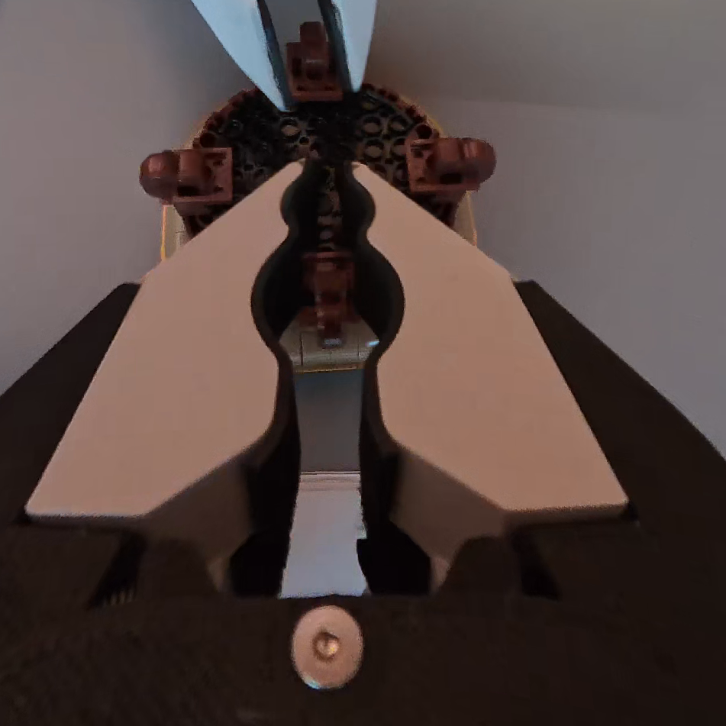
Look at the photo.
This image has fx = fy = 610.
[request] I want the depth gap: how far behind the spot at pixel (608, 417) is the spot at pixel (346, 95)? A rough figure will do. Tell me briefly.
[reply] About 89 mm.
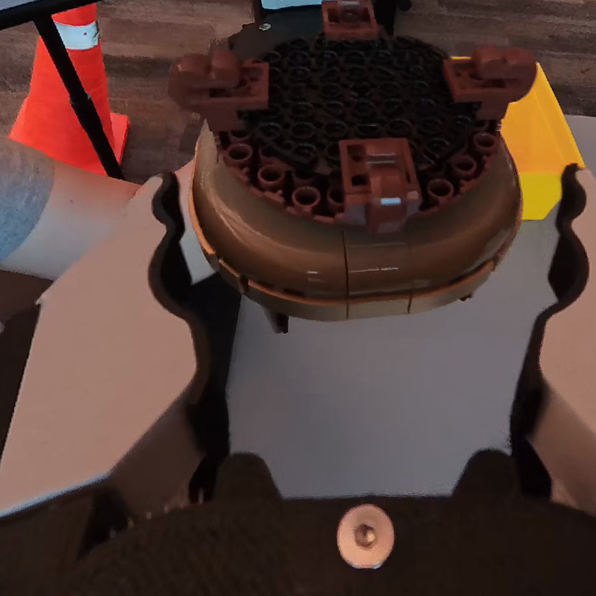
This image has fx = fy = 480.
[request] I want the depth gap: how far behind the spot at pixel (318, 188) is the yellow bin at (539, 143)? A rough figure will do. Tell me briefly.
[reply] About 460 mm.
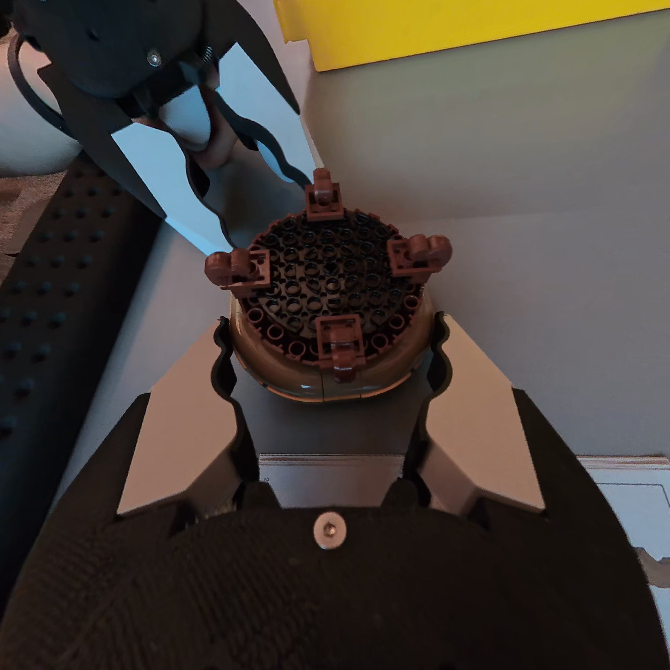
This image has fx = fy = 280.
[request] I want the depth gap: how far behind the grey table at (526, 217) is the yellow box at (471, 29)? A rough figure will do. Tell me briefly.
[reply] About 47 mm.
